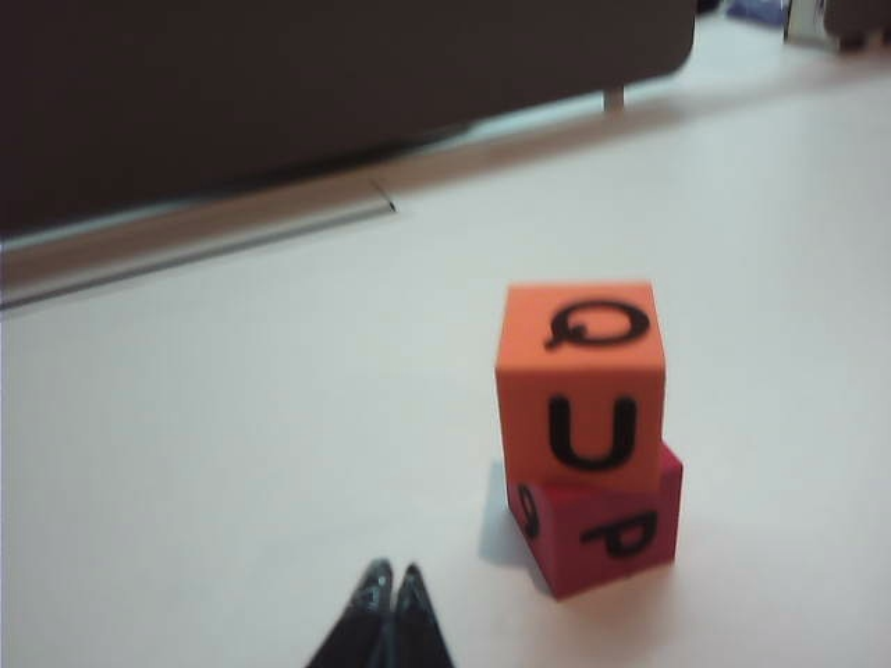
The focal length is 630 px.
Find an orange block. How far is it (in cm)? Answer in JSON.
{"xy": [581, 383], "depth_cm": 19.8}
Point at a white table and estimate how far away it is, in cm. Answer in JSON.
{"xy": [210, 446], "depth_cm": 34.5}
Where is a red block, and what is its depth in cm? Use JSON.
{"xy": [602, 529], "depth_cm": 22.9}
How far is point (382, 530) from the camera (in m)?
0.281
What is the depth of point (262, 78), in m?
0.618
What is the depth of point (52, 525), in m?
0.309
